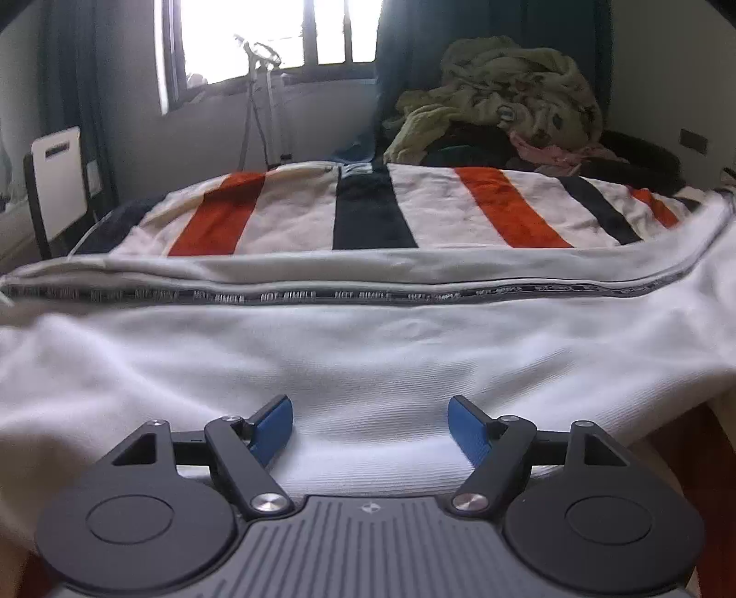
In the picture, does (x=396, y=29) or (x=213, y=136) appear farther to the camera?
(x=213, y=136)

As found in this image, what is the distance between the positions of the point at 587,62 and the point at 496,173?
170.0 cm

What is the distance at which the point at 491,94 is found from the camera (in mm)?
1172

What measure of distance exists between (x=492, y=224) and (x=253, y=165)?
4.522ft

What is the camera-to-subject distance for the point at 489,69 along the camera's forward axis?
3.698 feet

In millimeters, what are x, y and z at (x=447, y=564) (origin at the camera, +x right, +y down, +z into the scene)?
(13, 43, 44)

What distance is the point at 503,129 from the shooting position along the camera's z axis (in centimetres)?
115.3

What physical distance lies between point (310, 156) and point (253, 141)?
29.1cm

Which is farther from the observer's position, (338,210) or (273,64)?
(273,64)

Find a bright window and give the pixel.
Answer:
(275, 32)

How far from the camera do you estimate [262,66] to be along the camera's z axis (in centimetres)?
104.4

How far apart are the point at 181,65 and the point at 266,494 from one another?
2.018 metres

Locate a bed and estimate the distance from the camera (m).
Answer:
(368, 221), 0.412 m

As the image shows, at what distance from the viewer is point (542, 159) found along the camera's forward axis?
1.112 m

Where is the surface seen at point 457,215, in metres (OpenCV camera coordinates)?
(0.114, -0.125, 0.427)

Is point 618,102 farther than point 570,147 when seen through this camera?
Yes

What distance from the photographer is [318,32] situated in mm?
1297

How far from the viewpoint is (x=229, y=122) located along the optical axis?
1366 millimetres

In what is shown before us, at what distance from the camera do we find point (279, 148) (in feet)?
4.684
